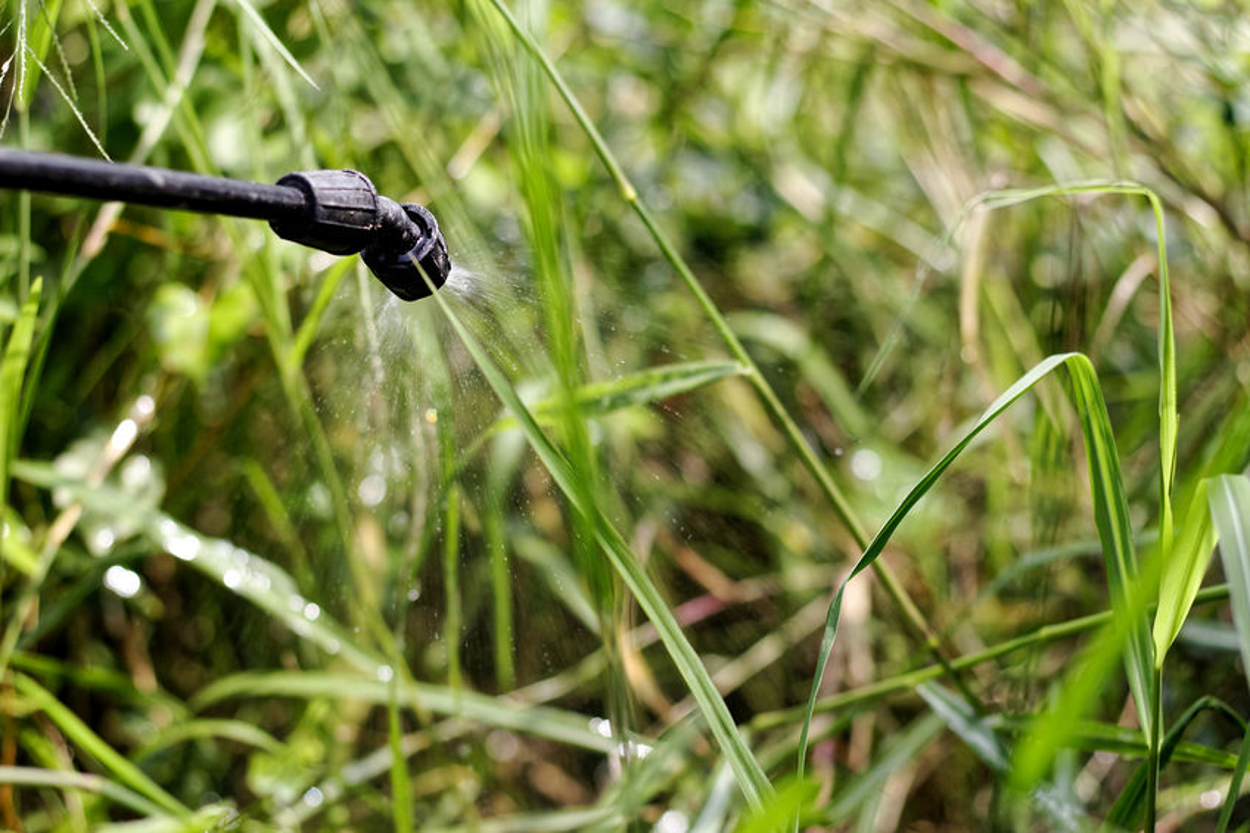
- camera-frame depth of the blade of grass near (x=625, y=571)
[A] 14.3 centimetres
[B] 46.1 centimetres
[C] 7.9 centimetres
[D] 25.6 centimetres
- [B] 46.1 centimetres
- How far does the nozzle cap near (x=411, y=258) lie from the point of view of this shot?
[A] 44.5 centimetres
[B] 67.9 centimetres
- [A] 44.5 centimetres
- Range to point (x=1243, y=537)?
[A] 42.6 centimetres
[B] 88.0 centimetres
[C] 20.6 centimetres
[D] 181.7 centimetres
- [A] 42.6 centimetres
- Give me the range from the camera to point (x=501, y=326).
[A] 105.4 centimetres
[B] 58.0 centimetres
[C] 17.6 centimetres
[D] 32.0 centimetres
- [B] 58.0 centimetres
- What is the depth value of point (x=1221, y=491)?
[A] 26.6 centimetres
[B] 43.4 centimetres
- [B] 43.4 centimetres
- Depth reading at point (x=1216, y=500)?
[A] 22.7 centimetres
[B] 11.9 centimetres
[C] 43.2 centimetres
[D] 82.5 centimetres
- [C] 43.2 centimetres
